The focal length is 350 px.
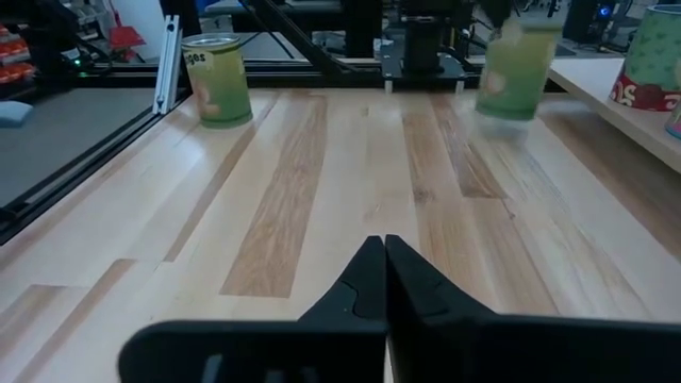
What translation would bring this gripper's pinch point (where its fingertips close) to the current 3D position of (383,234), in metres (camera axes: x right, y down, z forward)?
(0.020, 0.013, 0.161)

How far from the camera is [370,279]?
7.4 centimetres

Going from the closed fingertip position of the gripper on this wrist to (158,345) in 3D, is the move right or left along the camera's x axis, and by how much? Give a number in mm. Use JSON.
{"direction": "left", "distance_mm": 30}

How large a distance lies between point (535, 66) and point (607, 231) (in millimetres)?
180

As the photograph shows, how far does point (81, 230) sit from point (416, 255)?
306 millimetres

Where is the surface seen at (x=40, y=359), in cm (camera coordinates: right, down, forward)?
(-16.9, 9.2, 19.2)

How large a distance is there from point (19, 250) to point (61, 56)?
464 mm

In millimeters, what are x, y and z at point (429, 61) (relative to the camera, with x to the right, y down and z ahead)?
(128, -200, 519)

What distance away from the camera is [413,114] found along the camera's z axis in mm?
463

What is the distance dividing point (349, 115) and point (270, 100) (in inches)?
5.24

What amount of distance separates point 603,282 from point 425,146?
213 millimetres

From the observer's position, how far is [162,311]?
21.6 centimetres

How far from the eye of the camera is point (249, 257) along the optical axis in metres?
0.25

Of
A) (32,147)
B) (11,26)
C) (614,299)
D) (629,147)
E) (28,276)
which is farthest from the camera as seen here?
(11,26)

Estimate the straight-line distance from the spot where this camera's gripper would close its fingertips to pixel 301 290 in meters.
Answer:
0.13

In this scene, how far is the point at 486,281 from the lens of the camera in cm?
22.9

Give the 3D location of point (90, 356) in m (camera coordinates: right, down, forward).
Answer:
(-0.142, 0.091, 0.192)

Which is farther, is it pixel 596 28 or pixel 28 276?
pixel 596 28

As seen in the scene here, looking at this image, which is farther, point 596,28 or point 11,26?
point 596,28

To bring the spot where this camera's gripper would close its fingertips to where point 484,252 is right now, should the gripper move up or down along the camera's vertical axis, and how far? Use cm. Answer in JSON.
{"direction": "down", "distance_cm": 2.4}

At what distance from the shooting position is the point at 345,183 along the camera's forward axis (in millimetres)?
331

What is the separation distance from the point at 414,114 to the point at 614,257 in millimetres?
285

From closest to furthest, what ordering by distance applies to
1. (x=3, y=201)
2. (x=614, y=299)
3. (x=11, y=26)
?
1. (x=614, y=299)
2. (x=3, y=201)
3. (x=11, y=26)

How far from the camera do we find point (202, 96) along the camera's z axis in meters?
0.41

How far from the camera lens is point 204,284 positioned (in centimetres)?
23.3

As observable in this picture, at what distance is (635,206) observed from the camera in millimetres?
289

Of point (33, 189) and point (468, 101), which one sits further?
point (468, 101)
